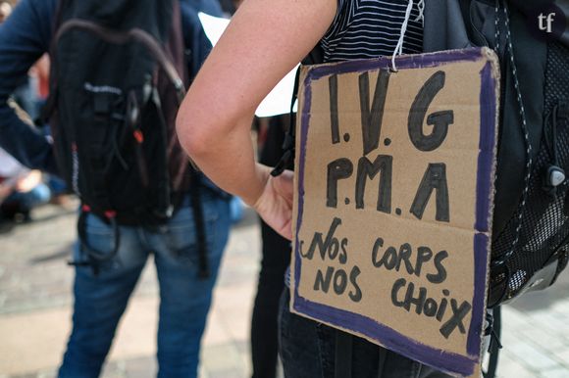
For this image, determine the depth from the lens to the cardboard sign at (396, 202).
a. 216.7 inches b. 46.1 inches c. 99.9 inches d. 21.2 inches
b. 46.1 inches
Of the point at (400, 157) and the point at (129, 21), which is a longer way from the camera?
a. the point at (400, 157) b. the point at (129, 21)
b. the point at (129, 21)
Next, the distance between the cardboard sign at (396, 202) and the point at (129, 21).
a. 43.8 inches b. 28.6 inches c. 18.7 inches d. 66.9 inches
b. 28.6 inches
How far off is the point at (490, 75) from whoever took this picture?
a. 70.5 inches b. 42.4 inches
b. 42.4 inches
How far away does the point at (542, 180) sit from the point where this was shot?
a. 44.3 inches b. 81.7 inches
a. 44.3 inches
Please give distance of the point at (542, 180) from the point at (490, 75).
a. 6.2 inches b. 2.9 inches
a. 6.2 inches
